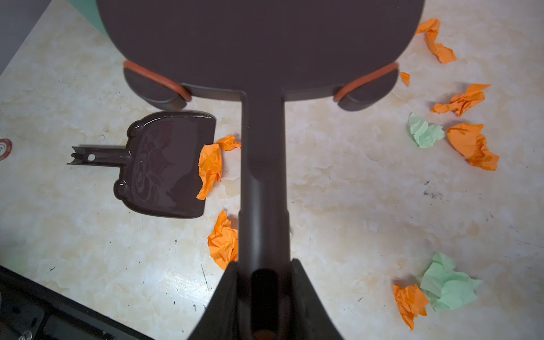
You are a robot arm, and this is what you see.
Prompt: Depth of the spot at pixel (267, 27) from the viewer in centimeters?
Response: 8.4 cm

Prompt: From where this photo was taken, how far away is the spot at pixel (469, 96) in centimeters?
Response: 29.7 cm

Prompt: How much extra distance from the camera does the spot at pixel (41, 98) have compared with the spot at pixel (408, 180) in centimeters?
Response: 8.9 cm

Prompt: Tell me how far into the scene the spot at pixel (461, 216) sits, measured from the camera. Use centimeters.
Response: 27.2 cm

Prompt: What's the distance to the spot at pixel (473, 213) from the camera position in centimeters?
Response: 27.2 cm

Prompt: distance from camera to the spot at pixel (406, 239) in centimeters?
Response: 27.0 cm

Prompt: If I drew a straight line from the spot at pixel (41, 98) to the spot at pixel (408, 180), how long would it be in centimeters?
Response: 68.2 cm

